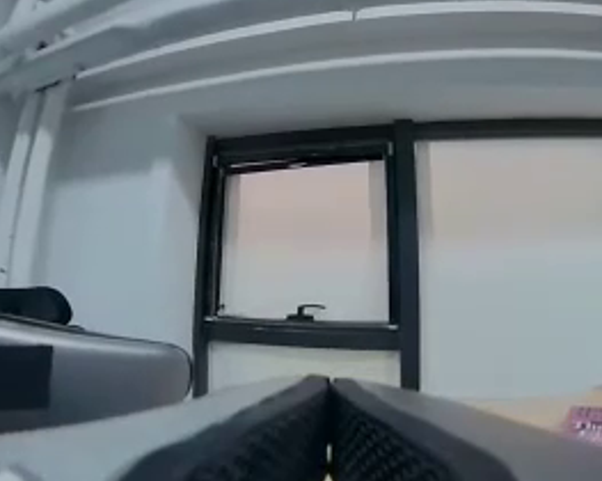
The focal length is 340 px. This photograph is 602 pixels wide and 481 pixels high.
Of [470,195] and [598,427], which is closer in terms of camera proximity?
[598,427]

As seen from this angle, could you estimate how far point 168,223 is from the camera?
4.565 feet

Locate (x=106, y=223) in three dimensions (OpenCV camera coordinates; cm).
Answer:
(-86.8, -6.4, 145.4)

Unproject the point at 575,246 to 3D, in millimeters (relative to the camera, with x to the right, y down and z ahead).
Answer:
(1161, 48, 1218)

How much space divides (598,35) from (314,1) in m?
1.15

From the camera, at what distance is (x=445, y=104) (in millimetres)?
1235

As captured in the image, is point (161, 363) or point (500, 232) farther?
point (500, 232)

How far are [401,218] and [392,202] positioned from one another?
0.09 metres

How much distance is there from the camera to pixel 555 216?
1.25m

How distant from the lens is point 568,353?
3.884 feet

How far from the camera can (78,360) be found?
0.318 ft

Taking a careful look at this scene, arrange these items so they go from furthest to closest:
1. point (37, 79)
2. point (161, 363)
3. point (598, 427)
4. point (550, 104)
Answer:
point (37, 79) > point (550, 104) > point (598, 427) > point (161, 363)

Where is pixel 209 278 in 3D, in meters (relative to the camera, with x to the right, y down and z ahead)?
(-0.418, 0.175, 1.573)

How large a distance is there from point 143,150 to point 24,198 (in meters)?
0.60

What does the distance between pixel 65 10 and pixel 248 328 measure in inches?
57.05

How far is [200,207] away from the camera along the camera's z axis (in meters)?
1.59

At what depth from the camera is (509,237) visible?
130.2 centimetres

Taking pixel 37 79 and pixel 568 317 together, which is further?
pixel 37 79

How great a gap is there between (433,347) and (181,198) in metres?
1.23

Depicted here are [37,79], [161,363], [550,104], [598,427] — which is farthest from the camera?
[37,79]

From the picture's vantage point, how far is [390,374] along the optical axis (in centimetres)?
136.9

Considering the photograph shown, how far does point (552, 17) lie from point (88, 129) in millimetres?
2124

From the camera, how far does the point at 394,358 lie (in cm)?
137.0
